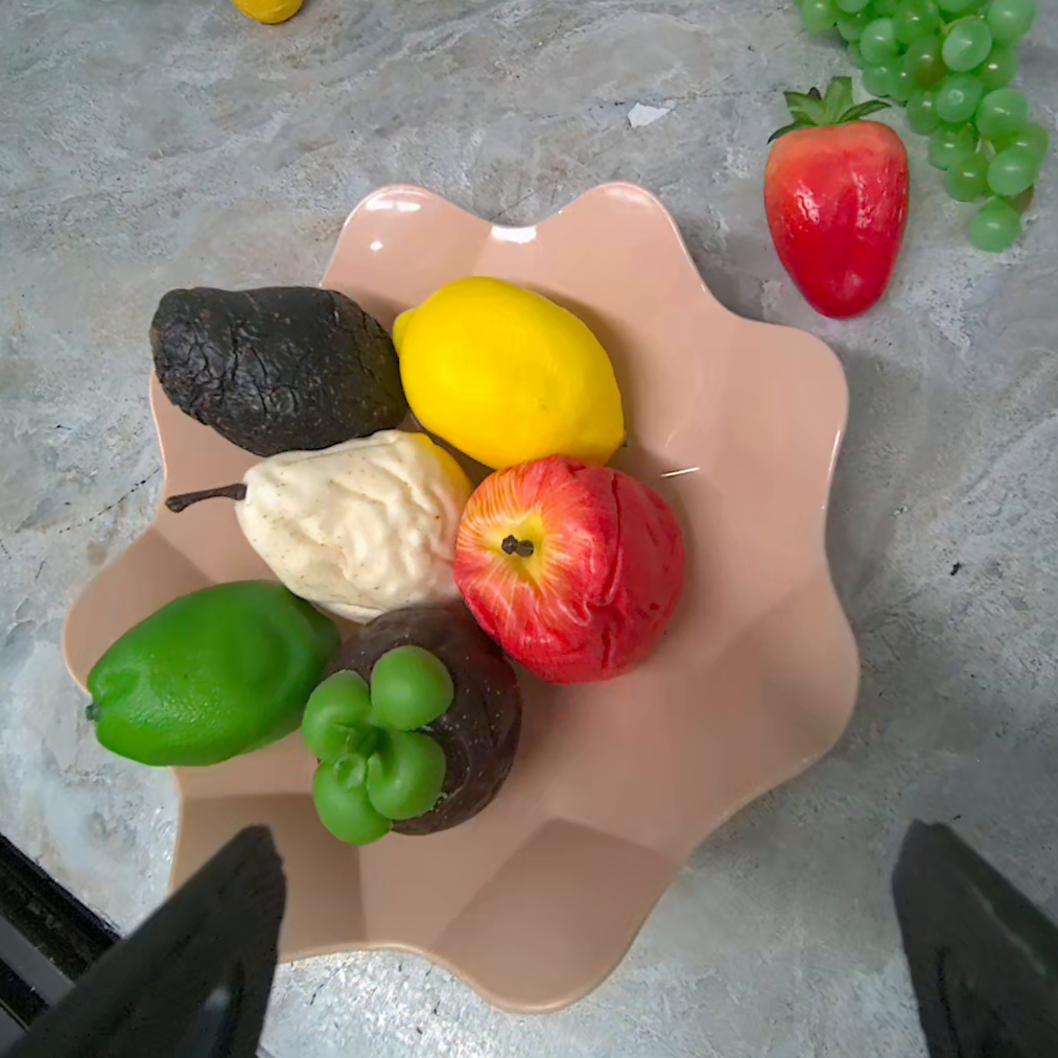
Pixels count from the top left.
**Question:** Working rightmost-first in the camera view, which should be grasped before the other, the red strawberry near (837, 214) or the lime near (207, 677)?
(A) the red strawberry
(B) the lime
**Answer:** A

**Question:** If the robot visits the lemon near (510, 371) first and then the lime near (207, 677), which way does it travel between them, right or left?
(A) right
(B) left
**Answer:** B

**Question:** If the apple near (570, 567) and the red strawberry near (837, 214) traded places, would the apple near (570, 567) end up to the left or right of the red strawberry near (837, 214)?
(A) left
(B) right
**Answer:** B

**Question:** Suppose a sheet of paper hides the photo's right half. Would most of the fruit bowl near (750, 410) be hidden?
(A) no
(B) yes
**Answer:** B

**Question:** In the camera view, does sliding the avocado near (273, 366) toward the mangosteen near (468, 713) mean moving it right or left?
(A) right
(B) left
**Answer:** A

